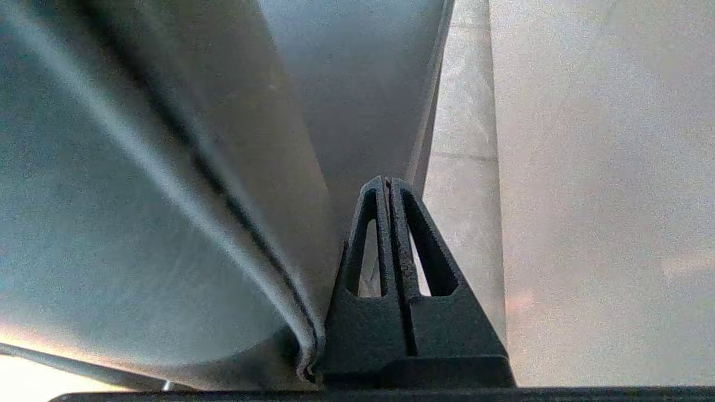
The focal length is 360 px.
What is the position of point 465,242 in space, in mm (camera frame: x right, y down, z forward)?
(226, 87, 783)

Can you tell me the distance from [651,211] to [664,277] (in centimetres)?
7.2

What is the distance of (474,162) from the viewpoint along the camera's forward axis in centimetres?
90.2

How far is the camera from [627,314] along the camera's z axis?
0.380 metres

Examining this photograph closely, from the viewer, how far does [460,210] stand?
828 mm

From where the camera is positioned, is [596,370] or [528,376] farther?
[528,376]

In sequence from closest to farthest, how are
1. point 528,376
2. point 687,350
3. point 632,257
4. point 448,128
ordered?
1. point 687,350
2. point 632,257
3. point 528,376
4. point 448,128

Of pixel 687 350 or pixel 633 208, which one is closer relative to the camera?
pixel 687 350

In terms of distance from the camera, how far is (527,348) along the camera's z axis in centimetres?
60.7

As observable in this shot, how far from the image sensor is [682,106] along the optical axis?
0.347m

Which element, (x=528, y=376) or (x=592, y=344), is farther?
(x=528, y=376)

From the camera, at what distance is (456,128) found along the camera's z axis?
0.969 meters

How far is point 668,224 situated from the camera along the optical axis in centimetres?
33.9

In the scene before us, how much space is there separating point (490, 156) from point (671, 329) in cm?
63.5

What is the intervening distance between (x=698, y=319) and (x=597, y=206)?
0.660 ft

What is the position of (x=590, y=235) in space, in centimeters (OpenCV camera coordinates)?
(30.4, 4.4, 47.5)

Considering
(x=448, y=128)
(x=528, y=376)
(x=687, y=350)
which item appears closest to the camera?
(x=687, y=350)

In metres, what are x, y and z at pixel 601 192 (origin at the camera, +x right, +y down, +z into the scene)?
(0.312, -0.013, 0.463)

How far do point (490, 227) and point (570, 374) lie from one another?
365 millimetres

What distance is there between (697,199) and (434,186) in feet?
1.892

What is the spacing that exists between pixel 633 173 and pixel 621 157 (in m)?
0.033

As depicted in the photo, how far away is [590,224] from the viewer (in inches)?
18.72

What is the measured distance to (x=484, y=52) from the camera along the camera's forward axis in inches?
44.00
